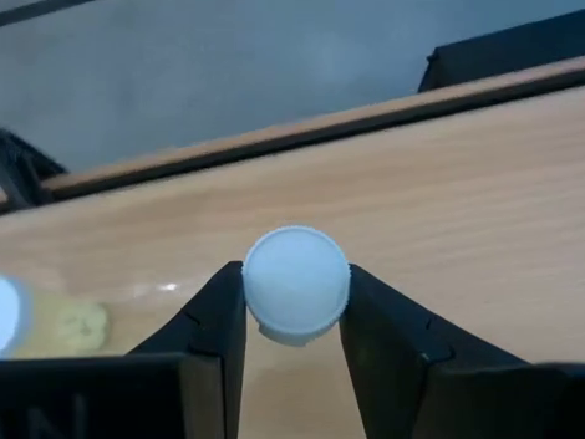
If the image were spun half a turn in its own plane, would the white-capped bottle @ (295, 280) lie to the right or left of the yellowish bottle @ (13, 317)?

left

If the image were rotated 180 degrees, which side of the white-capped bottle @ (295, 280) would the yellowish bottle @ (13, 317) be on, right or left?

right

